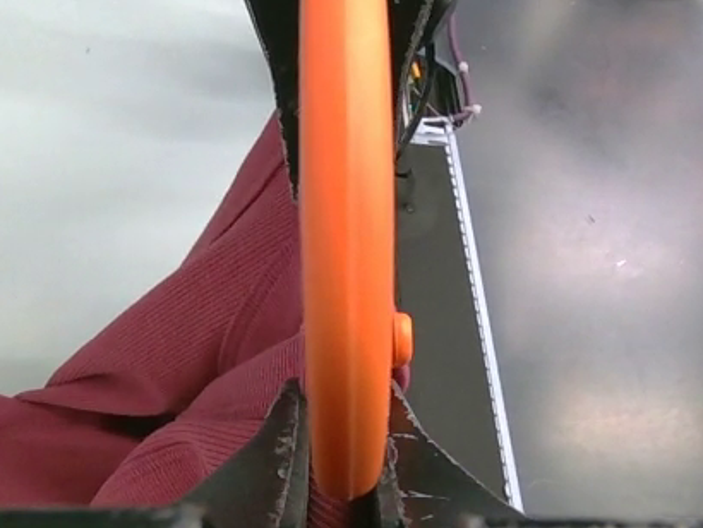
nearer of point (331, 453) and point (691, 419)	Point (331, 453)
depth reading for point (81, 100)	488 millimetres
depth to point (549, 211)	564 millimetres
farther item, point (184, 78) vs point (127, 234)	Point (184, 78)
Euclidean distance point (549, 211) to point (184, 78)	313 millimetres
estimated depth of point (432, 287)	488 millimetres
